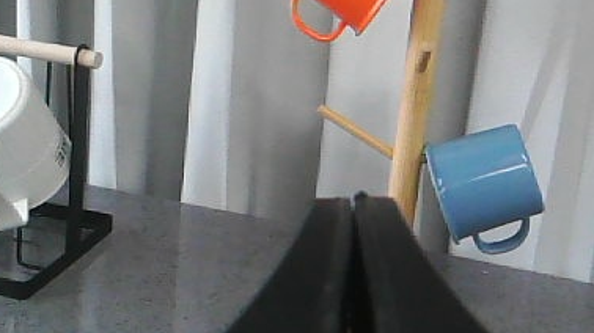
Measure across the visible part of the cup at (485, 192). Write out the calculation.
Real span ~ 6.8 cm
Edges: (440, 206), (534, 178)
Apparent span = sqrt((534 - 440)**2 + (206 - 178)**2) = 98 px
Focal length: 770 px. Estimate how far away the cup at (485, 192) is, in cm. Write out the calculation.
Depth = focal length * real span / apparent span = 770 * 6.8 / 98 = 53.4 cm
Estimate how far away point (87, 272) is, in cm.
62.0
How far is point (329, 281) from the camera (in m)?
0.087
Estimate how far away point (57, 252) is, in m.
0.639
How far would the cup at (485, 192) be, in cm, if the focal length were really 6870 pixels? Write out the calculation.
Depth = focal length * real span / apparent span = 6870 * 6.8 / 98 = 476.7 cm
